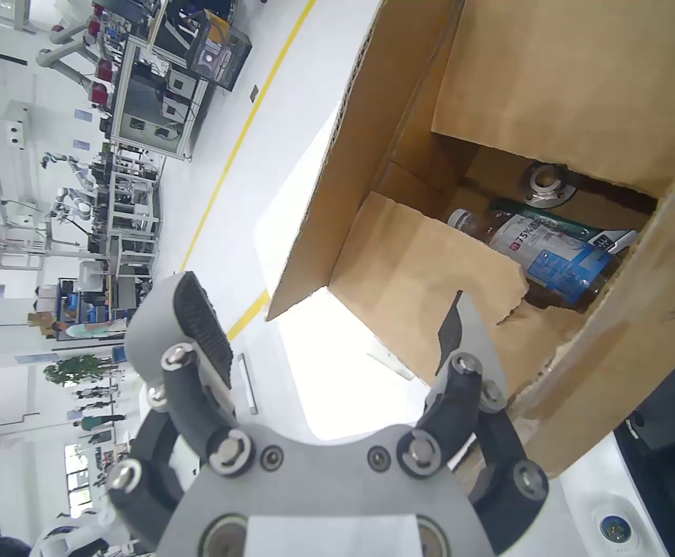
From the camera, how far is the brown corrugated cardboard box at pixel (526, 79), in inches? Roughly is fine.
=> Around 7in
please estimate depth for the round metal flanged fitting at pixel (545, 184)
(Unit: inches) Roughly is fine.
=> Around 11in
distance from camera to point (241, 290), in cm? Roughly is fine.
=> Around 215cm
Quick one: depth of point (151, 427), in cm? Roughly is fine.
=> Around 8cm
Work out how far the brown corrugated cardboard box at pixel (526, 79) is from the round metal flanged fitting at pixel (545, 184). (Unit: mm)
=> Around 131mm
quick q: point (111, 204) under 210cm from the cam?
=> No
